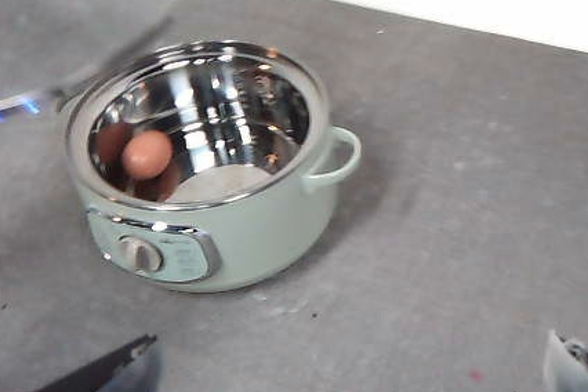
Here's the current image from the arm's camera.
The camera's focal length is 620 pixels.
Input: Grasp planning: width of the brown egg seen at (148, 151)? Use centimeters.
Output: 4.6
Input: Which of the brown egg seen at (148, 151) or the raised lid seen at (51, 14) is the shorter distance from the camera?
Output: brown egg
